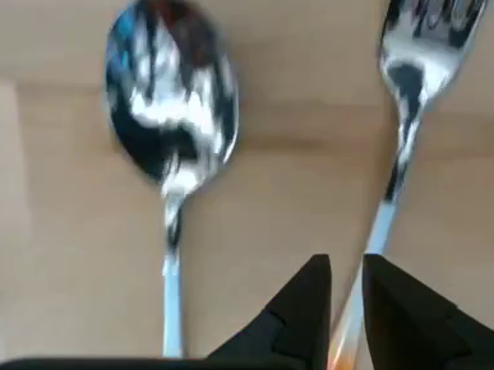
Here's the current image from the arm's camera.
When the fork near (405, 110) is pulled away from the spoon near (174, 91), which side of the fork near (405, 110) goes first, left or right?
(a) left
(b) right

b

To line the fork near (405, 110) up horizontally with the spoon near (174, 91) in the image, which way should it slide, left or right?
(a) right
(b) left

b

